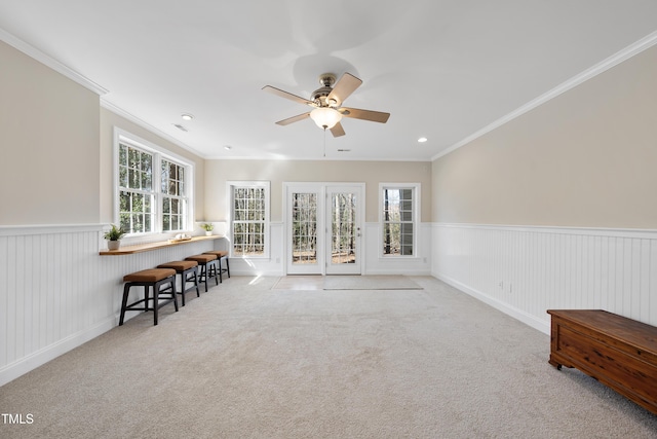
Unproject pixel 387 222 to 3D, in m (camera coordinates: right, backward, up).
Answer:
(1.35, -6.04, -0.07)

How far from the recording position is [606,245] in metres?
2.35

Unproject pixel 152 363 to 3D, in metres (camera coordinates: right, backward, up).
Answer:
(-1.52, -2.27, -1.24)

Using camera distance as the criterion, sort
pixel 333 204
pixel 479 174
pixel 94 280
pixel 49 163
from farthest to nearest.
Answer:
pixel 333 204 → pixel 479 174 → pixel 94 280 → pixel 49 163

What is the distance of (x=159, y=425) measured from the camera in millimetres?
1592

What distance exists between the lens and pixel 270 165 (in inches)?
230

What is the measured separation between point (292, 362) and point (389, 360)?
86 centimetres

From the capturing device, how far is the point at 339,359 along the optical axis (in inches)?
92.5

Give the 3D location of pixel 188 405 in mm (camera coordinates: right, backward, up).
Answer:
(-940, -1765, -1247)

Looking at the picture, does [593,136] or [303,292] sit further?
[303,292]

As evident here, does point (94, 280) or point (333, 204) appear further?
point (333, 204)

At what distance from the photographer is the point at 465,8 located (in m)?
1.70

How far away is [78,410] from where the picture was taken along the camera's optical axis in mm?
1703

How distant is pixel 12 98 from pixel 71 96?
0.52 m

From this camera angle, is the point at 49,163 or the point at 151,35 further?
the point at 49,163

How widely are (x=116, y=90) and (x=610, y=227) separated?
5023 mm

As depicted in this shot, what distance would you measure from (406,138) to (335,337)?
336 cm

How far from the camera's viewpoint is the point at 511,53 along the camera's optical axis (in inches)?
85.2

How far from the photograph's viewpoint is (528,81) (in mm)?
2615

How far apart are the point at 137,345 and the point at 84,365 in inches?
15.7

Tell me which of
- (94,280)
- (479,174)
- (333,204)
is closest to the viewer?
(94,280)

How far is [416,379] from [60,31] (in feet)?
12.3

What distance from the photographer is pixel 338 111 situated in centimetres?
244
